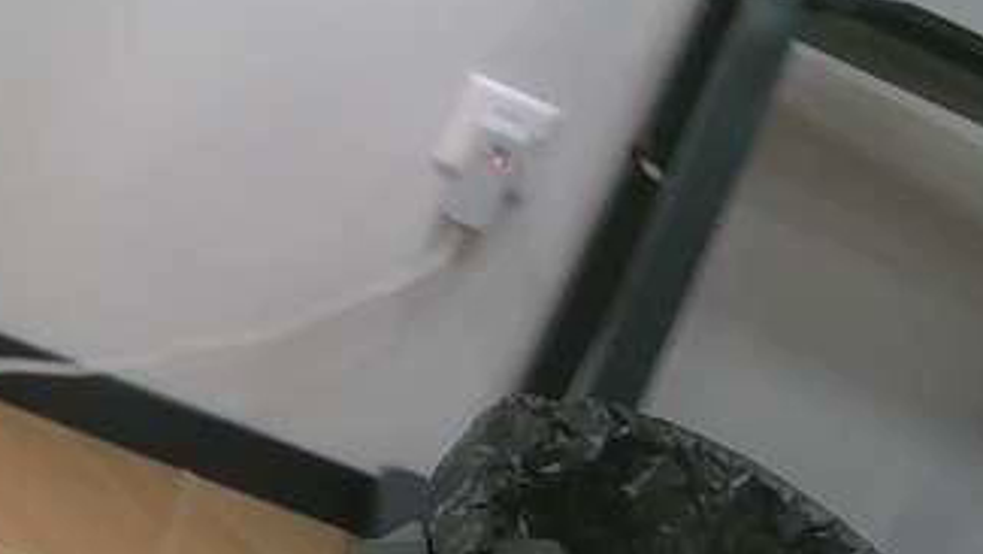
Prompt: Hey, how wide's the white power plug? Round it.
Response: approximately 0.08 metres

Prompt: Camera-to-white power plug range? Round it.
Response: approximately 1.01 metres

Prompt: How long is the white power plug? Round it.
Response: approximately 0.12 metres

